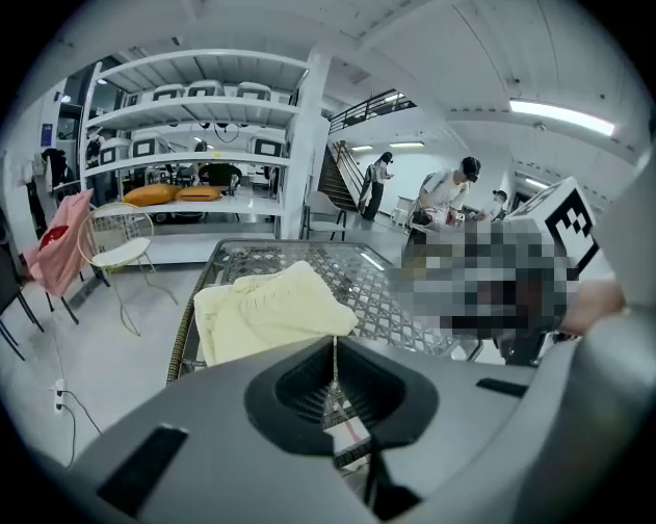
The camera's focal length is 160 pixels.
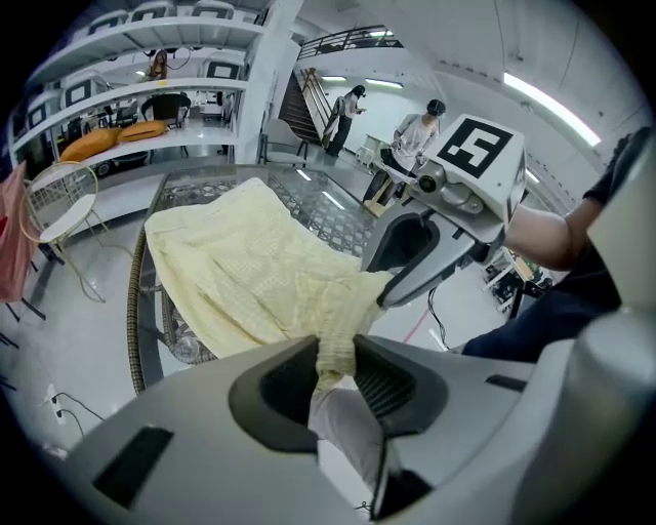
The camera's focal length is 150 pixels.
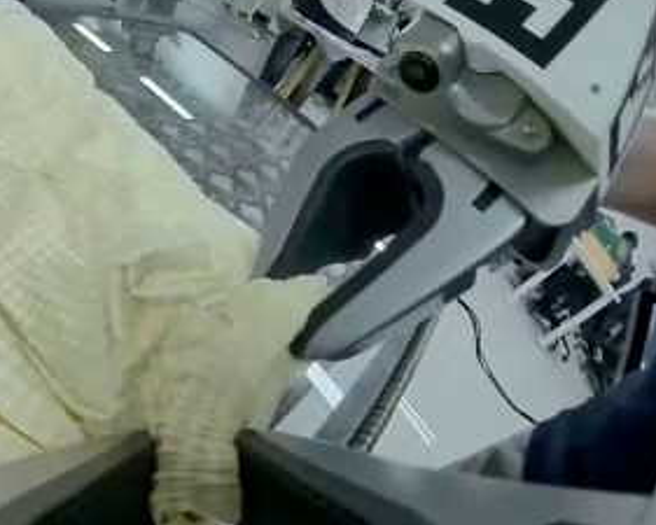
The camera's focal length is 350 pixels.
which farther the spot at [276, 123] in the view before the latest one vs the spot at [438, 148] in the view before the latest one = spot at [276, 123] in the view before the latest one
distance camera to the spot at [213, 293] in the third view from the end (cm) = 26
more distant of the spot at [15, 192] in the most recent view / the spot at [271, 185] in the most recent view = spot at [271, 185] in the most recent view
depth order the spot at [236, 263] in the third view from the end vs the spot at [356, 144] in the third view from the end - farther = spot at [356, 144] in the third view from the end
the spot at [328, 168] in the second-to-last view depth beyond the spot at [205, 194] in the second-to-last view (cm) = 251
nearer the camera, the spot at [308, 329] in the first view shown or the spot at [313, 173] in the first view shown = spot at [308, 329] in the first view shown
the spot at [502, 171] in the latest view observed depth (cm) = 14
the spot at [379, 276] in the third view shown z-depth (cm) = 14
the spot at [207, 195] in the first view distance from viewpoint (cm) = 106
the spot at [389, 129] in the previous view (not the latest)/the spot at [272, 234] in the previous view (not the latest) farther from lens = spot at [389, 129] in the previous view (not the latest)
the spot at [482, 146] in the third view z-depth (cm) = 14
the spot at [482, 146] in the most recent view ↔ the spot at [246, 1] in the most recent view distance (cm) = 431
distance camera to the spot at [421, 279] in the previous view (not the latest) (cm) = 12
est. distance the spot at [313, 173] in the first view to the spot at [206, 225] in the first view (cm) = 297
